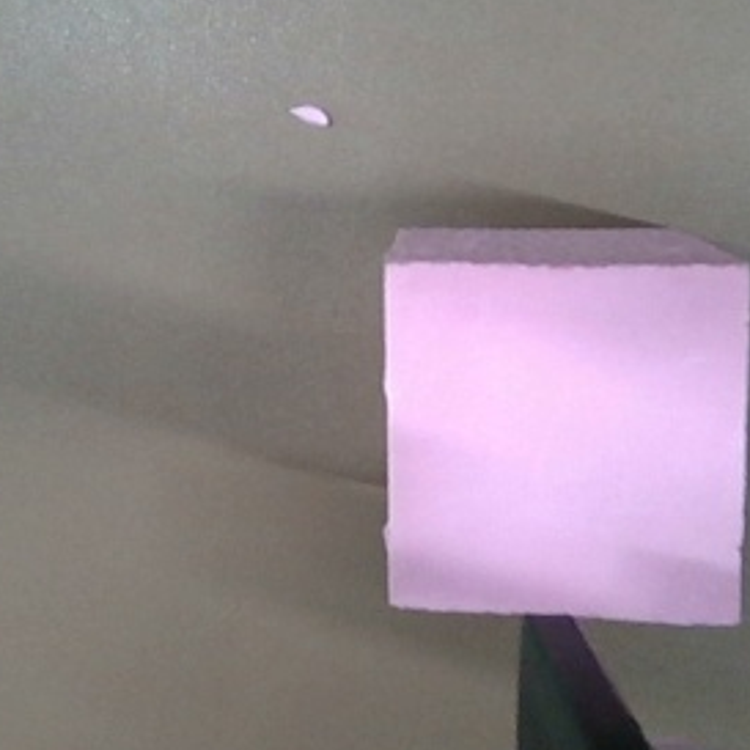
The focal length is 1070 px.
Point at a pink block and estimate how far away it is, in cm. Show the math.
Location: (570, 364)
Opposite edges: (388, 425), (745, 425)
Span in the image = 745 - 388 = 357 px
True span ≈ 5.8 cm
Depth = focal length * true span / span in the image = 1070 * 5.8 / 357 = 17.4 cm
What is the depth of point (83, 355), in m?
0.256
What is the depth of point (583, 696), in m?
0.126
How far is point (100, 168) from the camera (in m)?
0.249
